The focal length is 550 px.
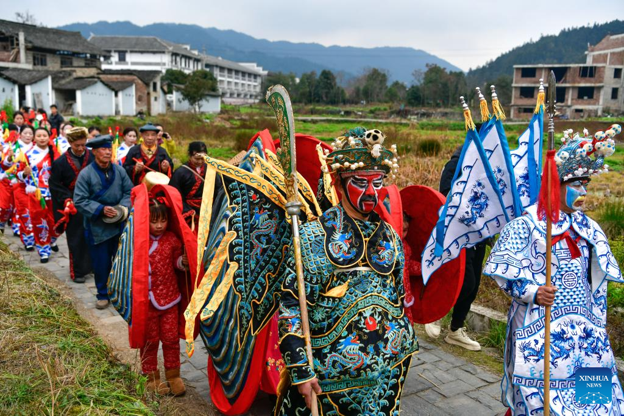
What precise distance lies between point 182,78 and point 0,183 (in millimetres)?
51195

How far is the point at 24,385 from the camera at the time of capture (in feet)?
9.79

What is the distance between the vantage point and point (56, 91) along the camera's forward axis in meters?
42.5

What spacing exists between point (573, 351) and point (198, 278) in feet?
7.30

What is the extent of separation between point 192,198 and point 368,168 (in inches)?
156

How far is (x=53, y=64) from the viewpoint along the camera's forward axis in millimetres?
49000

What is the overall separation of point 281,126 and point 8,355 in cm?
226

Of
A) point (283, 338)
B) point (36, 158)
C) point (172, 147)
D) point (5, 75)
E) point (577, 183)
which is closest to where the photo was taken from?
point (283, 338)

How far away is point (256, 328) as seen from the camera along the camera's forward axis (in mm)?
3432

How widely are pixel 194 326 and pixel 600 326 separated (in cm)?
248

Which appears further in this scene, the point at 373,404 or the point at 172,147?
the point at 172,147

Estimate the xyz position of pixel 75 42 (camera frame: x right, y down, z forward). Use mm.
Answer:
(-22318, -15625, 51781)

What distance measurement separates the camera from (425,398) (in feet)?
14.0

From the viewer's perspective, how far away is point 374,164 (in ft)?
8.66

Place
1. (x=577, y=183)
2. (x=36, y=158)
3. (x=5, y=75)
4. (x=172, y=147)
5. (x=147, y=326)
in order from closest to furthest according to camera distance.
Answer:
(x=577, y=183)
(x=147, y=326)
(x=36, y=158)
(x=172, y=147)
(x=5, y=75)

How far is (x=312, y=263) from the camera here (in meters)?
2.59

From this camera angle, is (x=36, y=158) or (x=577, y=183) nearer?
(x=577, y=183)

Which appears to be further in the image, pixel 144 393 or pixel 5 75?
pixel 5 75

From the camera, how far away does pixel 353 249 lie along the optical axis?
263 centimetres

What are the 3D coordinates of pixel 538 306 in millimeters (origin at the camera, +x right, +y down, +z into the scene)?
(1268, 551, 3068)

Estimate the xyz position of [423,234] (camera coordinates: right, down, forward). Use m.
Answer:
(0.88, 0.21, 4.32)

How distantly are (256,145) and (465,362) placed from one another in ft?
9.32

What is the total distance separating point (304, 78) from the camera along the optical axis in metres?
70.2
